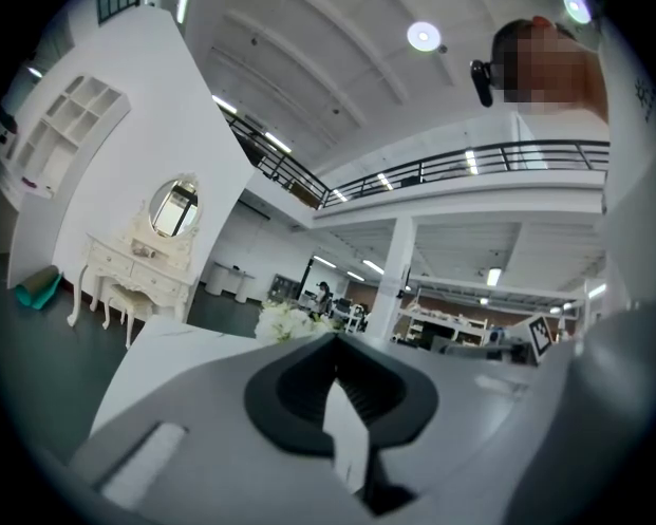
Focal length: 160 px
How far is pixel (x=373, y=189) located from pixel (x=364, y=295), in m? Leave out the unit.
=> 3.62
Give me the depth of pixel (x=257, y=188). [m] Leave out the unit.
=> 3.04
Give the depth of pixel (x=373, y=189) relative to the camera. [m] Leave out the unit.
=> 3.53
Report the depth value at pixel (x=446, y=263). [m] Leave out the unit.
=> 3.61
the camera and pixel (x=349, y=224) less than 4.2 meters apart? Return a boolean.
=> true
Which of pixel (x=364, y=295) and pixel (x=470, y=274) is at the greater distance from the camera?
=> pixel (x=364, y=295)
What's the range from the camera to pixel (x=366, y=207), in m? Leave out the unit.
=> 2.74
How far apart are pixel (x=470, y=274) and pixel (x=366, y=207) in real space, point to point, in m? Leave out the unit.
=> 3.62
